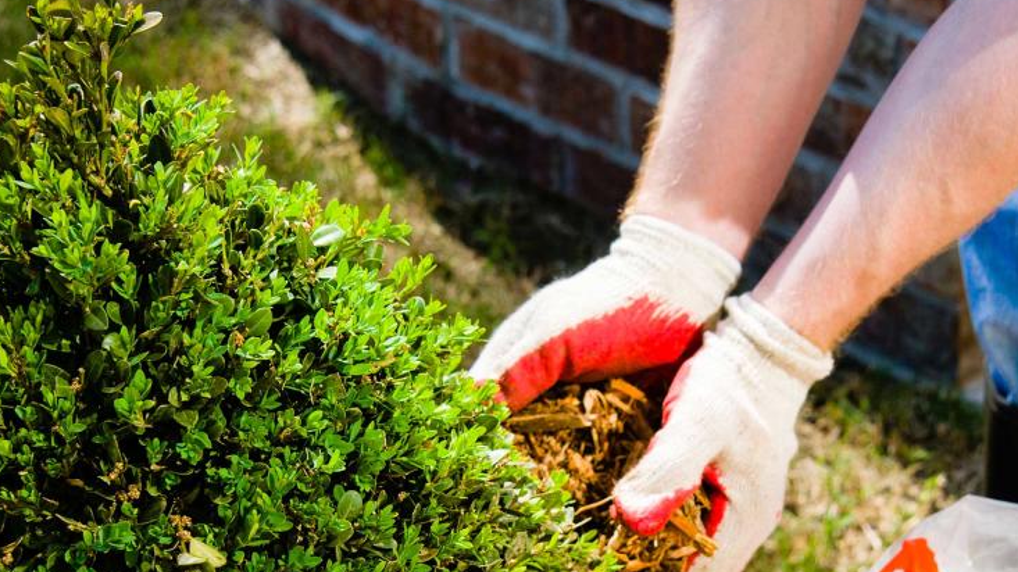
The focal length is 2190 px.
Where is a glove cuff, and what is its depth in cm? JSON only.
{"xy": [677, 256], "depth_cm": 120.8}
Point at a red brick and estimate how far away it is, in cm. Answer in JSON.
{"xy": [538, 82], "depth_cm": 198.8}
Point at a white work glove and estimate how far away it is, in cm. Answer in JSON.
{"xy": [725, 443], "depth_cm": 114.3}
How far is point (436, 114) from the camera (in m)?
2.096
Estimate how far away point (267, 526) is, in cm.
94.3
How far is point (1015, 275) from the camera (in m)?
1.391
